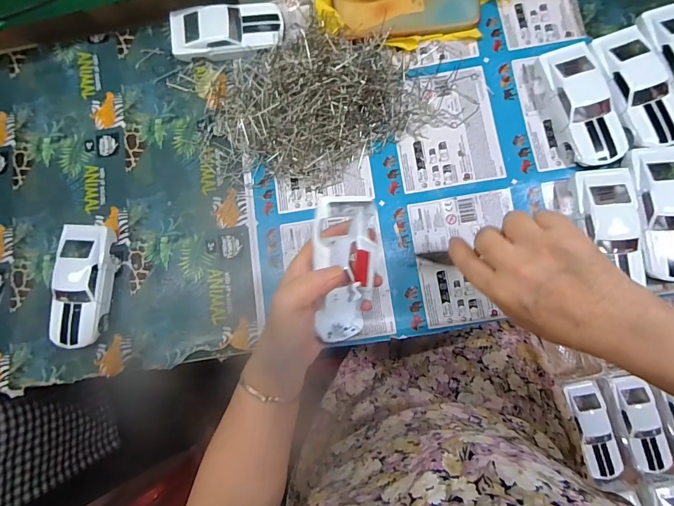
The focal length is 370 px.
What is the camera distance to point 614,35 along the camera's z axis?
1.262ft

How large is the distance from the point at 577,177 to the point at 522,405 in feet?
0.888

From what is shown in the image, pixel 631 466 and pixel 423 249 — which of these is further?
pixel 631 466

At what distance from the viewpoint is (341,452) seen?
40.4 centimetres

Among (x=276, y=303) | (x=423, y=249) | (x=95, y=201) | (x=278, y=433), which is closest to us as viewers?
(x=276, y=303)

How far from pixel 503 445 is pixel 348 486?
0.138 m

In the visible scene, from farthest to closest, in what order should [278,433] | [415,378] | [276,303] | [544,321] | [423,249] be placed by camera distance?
[415,378]
[423,249]
[278,433]
[276,303]
[544,321]

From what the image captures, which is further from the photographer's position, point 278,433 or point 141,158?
point 141,158

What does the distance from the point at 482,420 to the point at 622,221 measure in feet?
0.833

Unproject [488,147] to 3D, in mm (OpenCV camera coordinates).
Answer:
(165, -115, 400)

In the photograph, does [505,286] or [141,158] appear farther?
[141,158]

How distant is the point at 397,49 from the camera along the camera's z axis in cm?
42.6

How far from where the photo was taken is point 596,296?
24.5cm

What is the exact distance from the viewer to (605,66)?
14.73 inches

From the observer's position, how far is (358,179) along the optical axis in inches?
16.23

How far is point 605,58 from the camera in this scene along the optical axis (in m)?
0.375

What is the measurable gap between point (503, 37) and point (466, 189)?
0.608ft

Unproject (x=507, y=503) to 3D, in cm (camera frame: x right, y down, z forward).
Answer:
(11.3, 16.5, 24.4)

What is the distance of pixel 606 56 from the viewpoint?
1.230ft

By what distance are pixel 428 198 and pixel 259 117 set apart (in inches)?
8.10

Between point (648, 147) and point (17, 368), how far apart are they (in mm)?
715

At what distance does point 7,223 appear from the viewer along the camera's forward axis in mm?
450

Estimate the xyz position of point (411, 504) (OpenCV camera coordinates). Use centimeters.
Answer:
(5.3, 17.6, 26.1)
